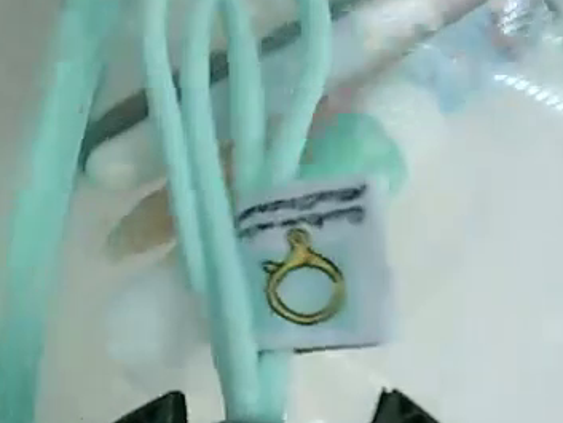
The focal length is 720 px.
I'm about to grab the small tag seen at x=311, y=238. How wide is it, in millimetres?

25 millimeters

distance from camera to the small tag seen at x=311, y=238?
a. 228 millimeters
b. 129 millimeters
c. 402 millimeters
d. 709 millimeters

b

